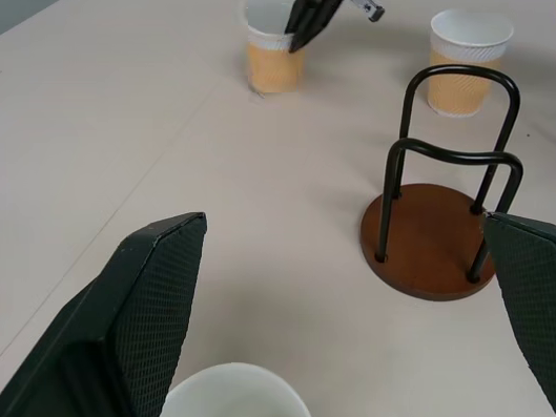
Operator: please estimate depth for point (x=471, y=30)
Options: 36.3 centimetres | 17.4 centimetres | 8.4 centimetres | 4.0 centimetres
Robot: 36.3 centimetres
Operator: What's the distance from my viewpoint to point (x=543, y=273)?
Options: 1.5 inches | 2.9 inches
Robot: 2.9 inches
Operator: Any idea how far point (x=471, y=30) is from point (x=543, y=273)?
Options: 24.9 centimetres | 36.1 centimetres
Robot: 36.1 centimetres
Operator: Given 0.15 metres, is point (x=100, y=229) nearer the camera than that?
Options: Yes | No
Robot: No
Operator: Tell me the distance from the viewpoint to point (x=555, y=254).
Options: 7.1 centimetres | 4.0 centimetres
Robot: 7.1 centimetres
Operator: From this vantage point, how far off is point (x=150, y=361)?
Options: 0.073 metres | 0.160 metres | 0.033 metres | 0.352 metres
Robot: 0.073 metres
